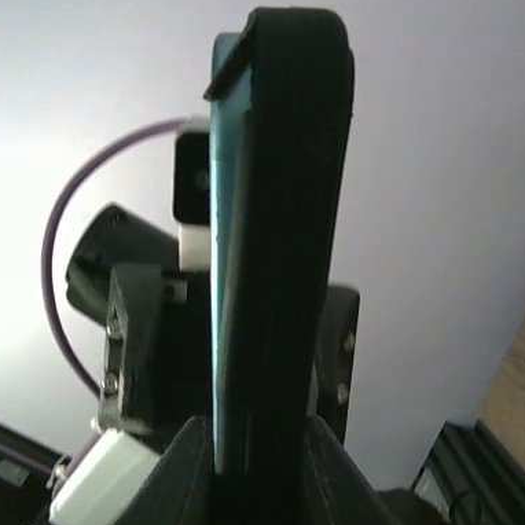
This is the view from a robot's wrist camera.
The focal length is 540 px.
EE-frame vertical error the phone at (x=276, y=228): up: 4 centimeters
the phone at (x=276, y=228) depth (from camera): 7 centimeters
